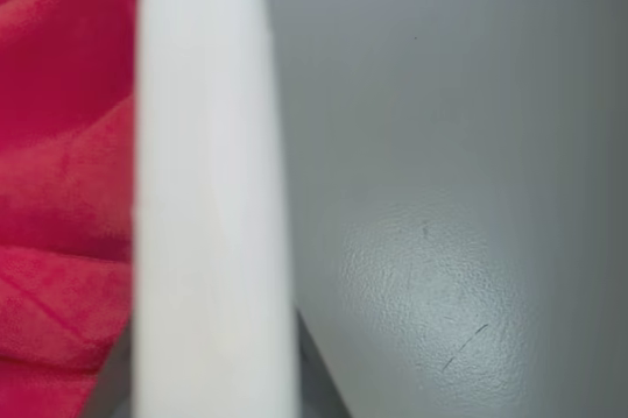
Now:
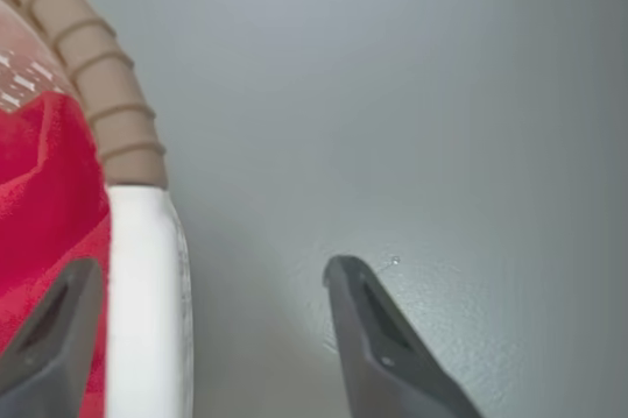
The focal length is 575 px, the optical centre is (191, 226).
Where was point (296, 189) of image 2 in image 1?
out of view
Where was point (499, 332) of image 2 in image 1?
out of view
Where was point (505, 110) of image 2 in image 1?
out of view
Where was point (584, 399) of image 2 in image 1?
out of view
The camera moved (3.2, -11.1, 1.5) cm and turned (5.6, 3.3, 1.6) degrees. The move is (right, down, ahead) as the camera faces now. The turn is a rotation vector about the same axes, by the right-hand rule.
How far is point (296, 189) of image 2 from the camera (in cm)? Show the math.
Match in image 1: out of view, so can't triangulate
Depth: about 21.5 cm
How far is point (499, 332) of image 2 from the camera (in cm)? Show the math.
Match in image 1: out of view, so can't triangulate
Depth: about 19.4 cm
